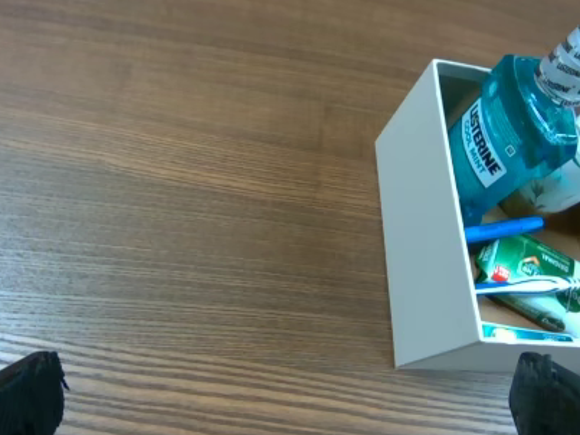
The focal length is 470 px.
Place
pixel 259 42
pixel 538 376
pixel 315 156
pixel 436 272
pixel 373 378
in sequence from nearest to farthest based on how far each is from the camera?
pixel 538 376, pixel 436 272, pixel 373 378, pixel 315 156, pixel 259 42

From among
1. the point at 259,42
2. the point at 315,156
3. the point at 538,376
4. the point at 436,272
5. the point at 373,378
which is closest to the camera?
the point at 538,376

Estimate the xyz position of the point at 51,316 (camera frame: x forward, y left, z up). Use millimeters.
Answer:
(285, 146, -60)

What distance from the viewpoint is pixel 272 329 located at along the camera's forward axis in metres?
0.31

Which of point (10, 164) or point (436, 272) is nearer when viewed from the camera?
point (436, 272)

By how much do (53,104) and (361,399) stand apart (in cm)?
30.5

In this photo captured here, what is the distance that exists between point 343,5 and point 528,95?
261 mm

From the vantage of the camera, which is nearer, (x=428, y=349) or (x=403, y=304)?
(x=428, y=349)

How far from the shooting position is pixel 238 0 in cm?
43.5

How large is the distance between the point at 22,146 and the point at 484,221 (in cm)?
35.9

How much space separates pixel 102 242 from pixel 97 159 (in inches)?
2.57

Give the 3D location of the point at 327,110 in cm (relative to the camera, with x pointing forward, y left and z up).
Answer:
(40.2, -3.2, 9.3)

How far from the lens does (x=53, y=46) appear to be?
0.37m

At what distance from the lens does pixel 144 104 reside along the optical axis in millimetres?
364

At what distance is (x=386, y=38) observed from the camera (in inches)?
18.09

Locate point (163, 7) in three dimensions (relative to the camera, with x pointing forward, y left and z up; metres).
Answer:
(0.411, 0.113, 0.186)

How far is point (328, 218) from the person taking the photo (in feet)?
1.17

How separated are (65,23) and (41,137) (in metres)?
0.11

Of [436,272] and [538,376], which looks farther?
[436,272]

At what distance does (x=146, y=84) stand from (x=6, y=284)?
0.594 ft

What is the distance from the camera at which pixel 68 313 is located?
28.8 cm

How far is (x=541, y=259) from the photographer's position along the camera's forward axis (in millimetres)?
347

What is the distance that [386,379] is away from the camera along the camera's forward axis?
315 mm
